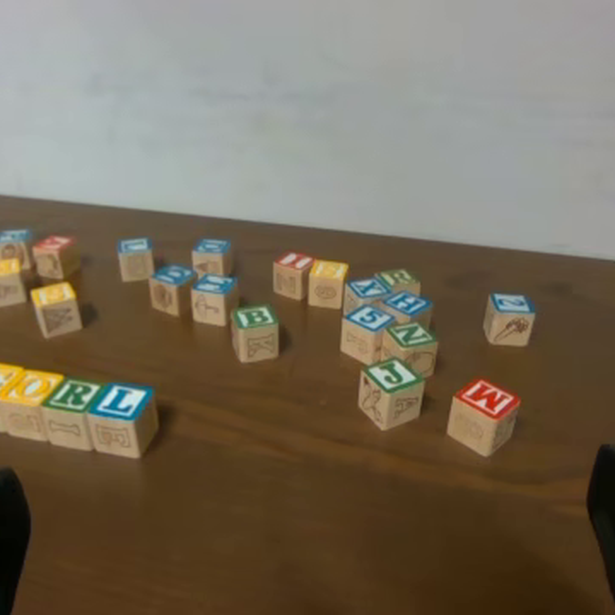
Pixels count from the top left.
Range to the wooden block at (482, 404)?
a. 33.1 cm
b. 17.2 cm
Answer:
a. 33.1 cm
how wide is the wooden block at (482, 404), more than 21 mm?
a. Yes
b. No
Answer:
a. Yes
